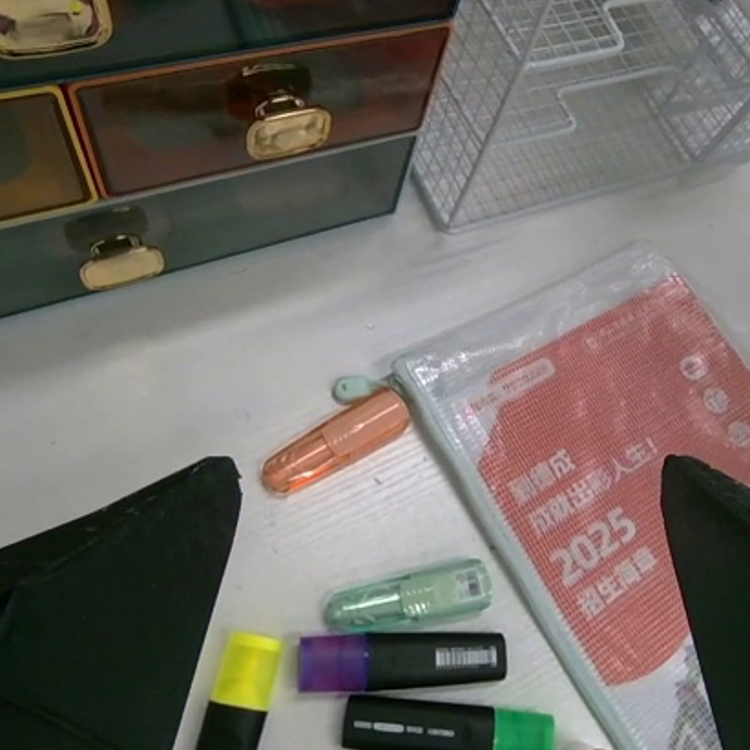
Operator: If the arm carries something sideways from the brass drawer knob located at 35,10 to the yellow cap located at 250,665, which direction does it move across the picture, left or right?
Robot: right
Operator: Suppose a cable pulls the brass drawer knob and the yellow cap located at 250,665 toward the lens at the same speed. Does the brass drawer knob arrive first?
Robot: yes
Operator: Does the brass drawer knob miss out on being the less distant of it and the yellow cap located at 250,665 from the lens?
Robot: no
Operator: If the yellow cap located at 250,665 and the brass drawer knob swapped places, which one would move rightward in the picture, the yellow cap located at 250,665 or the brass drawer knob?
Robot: the brass drawer knob
